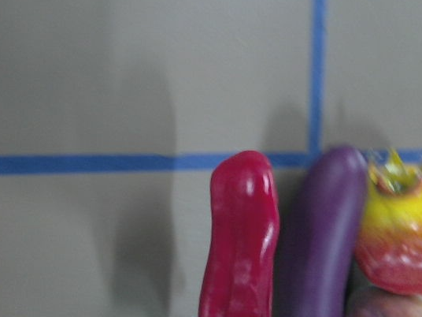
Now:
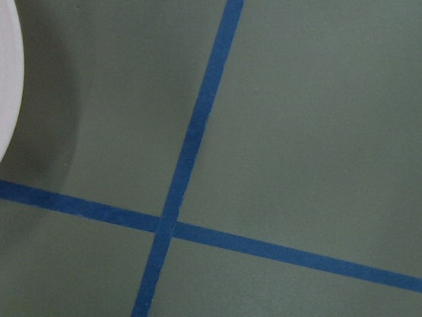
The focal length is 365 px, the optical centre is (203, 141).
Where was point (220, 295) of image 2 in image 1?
out of view
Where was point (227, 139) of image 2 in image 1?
out of view
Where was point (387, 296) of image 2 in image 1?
out of view
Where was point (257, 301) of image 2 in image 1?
out of view
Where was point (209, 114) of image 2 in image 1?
out of view
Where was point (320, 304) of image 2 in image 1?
out of view
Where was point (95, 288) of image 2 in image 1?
out of view
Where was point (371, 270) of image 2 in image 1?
out of view
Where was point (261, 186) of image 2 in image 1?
out of view
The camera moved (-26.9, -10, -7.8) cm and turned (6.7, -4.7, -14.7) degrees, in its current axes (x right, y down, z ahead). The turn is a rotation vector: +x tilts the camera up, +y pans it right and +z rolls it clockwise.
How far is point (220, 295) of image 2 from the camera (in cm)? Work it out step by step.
Match in image 1: out of view, so can't triangulate
Depth ≈ 22.8 cm
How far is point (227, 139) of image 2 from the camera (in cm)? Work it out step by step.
Match in image 1: out of view, so can't triangulate
Depth ≈ 21.6 cm
